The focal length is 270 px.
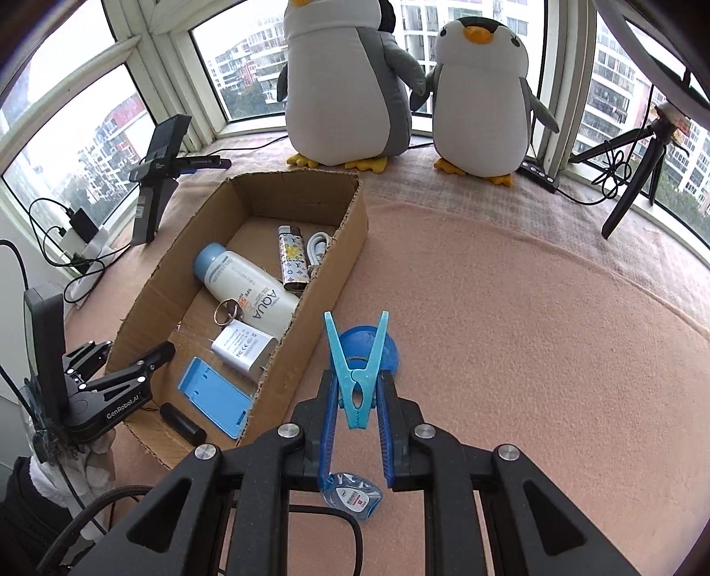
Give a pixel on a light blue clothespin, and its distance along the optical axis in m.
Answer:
(367, 379), 0.111 m

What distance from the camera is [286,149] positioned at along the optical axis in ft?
1.306

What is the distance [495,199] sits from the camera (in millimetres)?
274

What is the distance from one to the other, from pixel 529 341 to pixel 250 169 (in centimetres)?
44.6

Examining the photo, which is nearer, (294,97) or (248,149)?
(294,97)

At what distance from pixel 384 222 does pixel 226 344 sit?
19.1cm

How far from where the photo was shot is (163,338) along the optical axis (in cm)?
23.1

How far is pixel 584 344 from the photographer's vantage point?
17.9cm

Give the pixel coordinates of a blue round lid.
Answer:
(391,350)

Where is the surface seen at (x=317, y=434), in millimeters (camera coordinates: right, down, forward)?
(-12, 39, 77)

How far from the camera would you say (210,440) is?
0.182 metres

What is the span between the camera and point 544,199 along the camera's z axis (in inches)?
10.52

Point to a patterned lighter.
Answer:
(291, 262)

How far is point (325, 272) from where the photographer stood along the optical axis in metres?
0.181

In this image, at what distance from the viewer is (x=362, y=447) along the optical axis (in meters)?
0.175

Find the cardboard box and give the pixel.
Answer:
(342, 270)

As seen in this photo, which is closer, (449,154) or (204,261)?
(204,261)

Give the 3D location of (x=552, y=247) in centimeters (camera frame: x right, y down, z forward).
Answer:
(20.3, -6.3, 22.7)

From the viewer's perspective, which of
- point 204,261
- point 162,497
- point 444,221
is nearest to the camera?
point 162,497

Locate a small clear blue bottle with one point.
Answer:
(351, 492)

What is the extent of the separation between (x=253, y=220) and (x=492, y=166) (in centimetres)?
29.4

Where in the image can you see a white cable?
(317, 246)

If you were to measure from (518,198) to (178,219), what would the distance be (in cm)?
48.3
